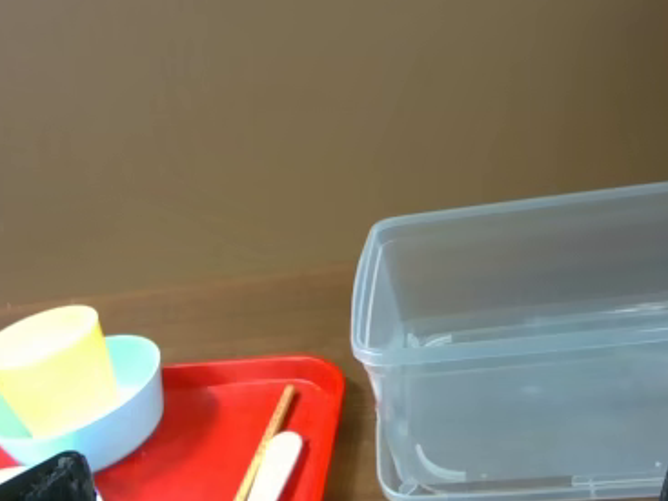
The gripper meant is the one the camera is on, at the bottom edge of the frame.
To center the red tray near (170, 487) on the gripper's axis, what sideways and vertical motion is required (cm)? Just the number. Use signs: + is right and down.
-12.9, 20.4
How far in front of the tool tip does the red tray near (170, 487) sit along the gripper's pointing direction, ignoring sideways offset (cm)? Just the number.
20.1
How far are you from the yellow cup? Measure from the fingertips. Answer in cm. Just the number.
33.7
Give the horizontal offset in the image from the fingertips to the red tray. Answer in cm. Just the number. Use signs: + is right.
-12.9
